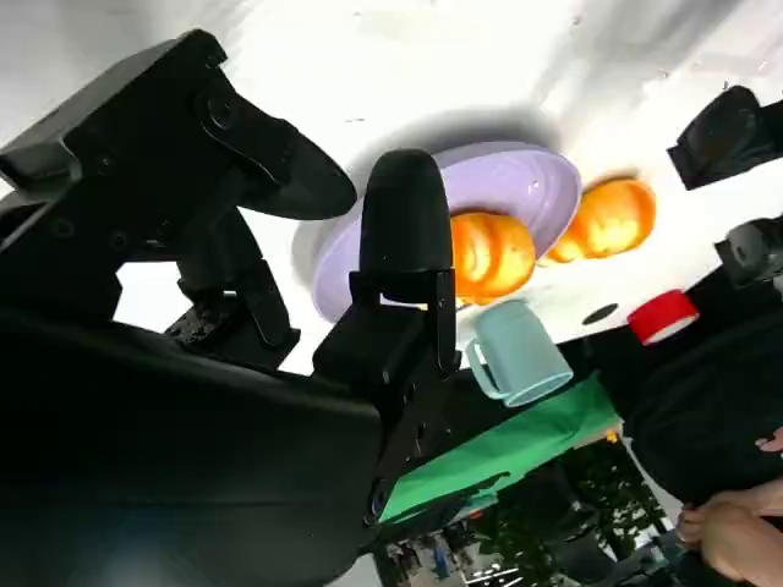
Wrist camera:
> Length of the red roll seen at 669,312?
roughly 3.7 inches
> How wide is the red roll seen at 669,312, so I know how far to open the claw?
roughly 2.5 inches
